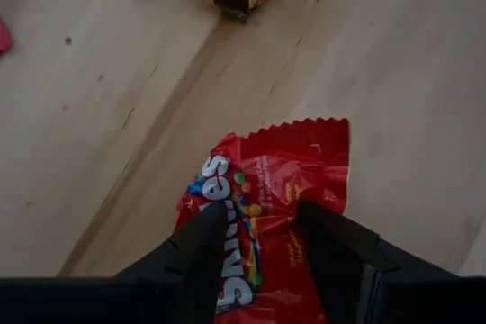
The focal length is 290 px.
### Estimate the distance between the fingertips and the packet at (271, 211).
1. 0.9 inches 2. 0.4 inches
2

